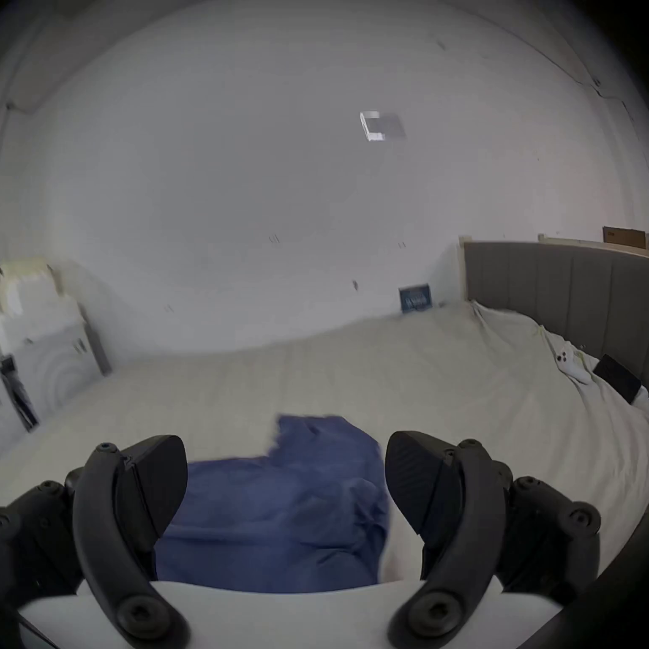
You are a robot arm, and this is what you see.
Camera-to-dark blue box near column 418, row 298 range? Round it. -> Its depth is about 113 cm.
